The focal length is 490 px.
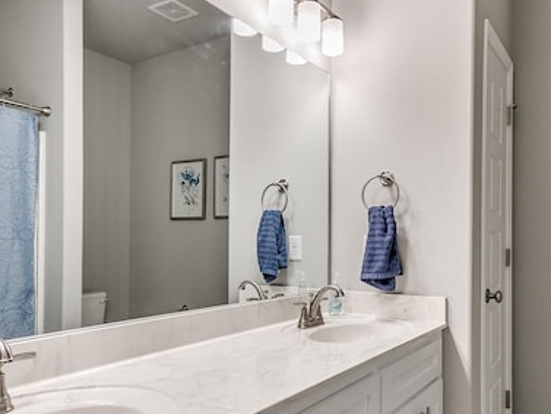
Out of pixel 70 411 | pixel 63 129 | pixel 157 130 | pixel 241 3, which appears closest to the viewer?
pixel 70 411

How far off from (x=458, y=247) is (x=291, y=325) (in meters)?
0.73

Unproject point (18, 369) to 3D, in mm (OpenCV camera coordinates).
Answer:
(-562, 361, 1125)

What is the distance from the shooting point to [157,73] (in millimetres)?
1555

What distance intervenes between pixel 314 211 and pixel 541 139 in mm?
1256

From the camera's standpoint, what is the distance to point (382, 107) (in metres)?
2.14

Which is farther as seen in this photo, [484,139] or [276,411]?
[484,139]

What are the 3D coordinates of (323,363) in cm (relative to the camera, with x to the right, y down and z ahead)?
(13, 42, 129)

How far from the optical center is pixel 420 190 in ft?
6.51

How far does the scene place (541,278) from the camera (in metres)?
2.34

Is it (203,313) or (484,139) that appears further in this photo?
(484,139)

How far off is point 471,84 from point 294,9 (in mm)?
810

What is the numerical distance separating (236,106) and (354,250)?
83 cm

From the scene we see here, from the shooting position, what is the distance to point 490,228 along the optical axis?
6.76 feet

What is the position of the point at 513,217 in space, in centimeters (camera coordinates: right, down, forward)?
(125, 5, 244)

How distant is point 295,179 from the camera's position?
211 centimetres

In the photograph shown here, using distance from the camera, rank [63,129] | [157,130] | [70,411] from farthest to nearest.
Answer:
[157,130] > [63,129] > [70,411]

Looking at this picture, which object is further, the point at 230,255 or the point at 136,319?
the point at 230,255

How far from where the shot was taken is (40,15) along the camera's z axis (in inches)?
49.8

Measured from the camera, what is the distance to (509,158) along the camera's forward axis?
7.81 feet

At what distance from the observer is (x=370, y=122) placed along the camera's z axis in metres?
2.17

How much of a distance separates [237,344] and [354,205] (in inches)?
35.7

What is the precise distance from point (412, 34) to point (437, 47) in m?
0.14
